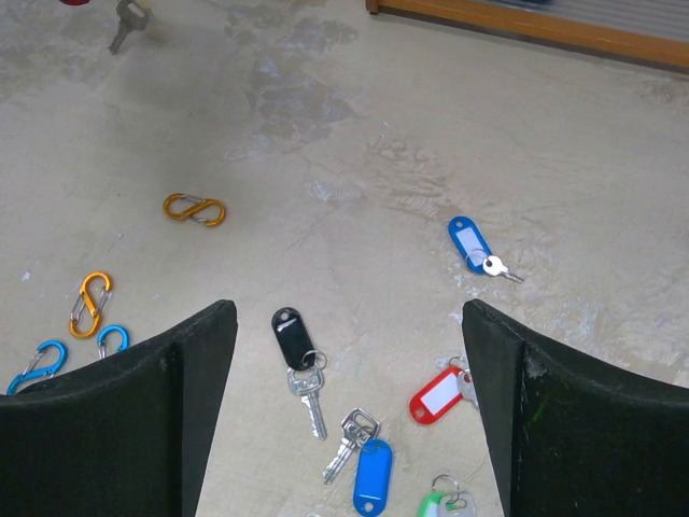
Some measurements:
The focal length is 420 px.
Relative to the camera, the black tag near 289,332 sits at a depth of 12.2 inches.
From the lens, the red tag near 437,395 is about 11.5 inches away.
Point 136,338 and the blue tag near 370,480 are 7.8 inches apart.
